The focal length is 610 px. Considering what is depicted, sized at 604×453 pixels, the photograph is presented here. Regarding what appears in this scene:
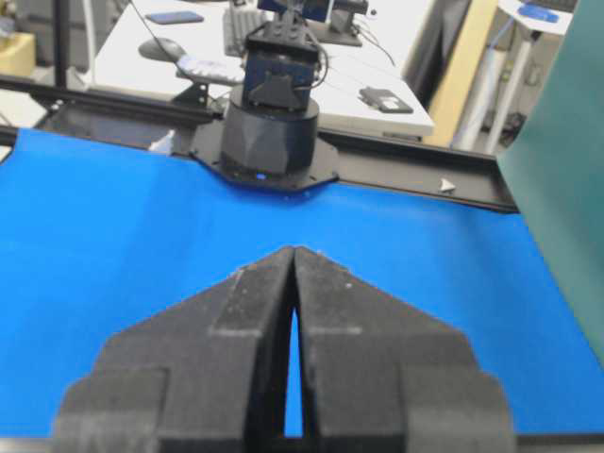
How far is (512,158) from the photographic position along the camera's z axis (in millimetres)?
919

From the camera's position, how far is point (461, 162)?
94.2cm

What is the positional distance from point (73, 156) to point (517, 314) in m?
0.544

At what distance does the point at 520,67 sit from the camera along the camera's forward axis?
81.72 inches

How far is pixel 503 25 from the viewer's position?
2.238 metres

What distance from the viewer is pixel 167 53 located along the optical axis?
1.166m

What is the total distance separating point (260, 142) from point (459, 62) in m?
1.654

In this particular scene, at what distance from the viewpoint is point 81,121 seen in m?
0.846

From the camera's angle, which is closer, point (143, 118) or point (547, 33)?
point (143, 118)

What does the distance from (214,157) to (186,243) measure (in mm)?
176

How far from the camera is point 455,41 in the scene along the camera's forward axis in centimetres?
222.3

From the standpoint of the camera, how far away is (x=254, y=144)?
30.09 inches

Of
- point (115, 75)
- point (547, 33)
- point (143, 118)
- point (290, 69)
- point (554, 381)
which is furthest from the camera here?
point (547, 33)

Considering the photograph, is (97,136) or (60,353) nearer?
(60,353)

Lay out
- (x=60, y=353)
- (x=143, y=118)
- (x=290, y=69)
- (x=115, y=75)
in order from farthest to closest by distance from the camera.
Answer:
1. (x=115, y=75)
2. (x=143, y=118)
3. (x=290, y=69)
4. (x=60, y=353)

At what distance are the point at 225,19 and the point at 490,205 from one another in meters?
0.882

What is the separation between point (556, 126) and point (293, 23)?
14.89 inches

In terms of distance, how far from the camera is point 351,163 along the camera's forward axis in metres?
0.880

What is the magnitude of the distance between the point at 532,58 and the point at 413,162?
6.558 feet

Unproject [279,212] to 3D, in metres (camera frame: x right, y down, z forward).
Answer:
(-0.023, -0.026, 0.730)

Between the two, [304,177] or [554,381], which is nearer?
[554,381]

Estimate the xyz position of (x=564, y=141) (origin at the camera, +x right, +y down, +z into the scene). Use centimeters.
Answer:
(34.5, -12.1, 79.7)

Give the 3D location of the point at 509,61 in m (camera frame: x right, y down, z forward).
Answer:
(0.804, -0.661, 2.351)
